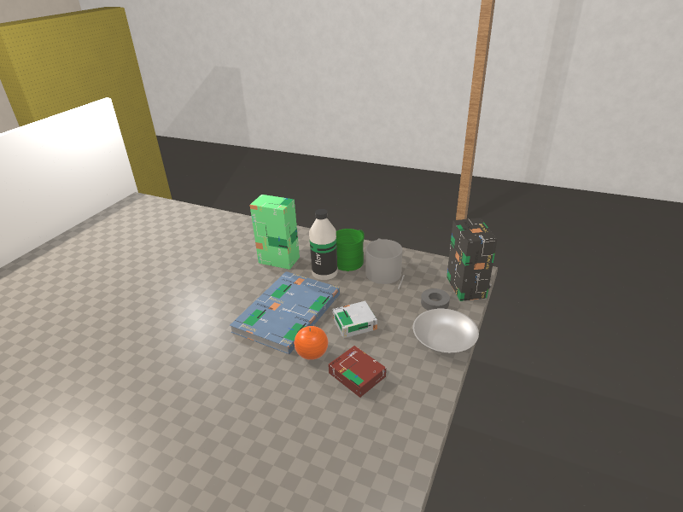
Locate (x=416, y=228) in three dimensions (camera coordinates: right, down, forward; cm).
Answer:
(46.0, -17.1, 295.3)

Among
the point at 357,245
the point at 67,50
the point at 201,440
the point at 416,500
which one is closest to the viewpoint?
the point at 416,500

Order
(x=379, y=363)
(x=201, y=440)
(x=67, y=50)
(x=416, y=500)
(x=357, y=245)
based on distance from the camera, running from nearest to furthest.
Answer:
(x=416, y=500) < (x=201, y=440) < (x=379, y=363) < (x=357, y=245) < (x=67, y=50)

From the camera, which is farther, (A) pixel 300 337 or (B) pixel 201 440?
(A) pixel 300 337

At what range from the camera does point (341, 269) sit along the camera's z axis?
1.259m

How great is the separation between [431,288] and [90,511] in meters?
0.797

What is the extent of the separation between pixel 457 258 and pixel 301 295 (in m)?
0.377

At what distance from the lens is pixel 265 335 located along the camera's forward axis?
1.029 metres

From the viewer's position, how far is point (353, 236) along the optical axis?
1.288m

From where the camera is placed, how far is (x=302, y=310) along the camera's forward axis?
1097 millimetres

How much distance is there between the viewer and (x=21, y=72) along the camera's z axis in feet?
5.871

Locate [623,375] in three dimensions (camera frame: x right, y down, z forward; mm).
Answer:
(1136, 483, 1932)

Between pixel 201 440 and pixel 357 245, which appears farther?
pixel 357 245

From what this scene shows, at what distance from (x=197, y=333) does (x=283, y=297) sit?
20.8 cm

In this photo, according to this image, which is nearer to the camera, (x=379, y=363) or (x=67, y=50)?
(x=379, y=363)

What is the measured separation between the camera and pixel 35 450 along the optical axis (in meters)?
0.834

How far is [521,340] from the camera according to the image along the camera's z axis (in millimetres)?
2118

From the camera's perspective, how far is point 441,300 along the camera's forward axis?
1114mm

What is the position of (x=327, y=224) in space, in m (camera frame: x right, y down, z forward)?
(-0.034, -0.075, 1.161)

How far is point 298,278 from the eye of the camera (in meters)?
1.199

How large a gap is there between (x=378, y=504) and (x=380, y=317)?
439mm

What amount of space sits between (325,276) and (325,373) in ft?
1.039

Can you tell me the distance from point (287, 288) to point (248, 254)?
0.740ft
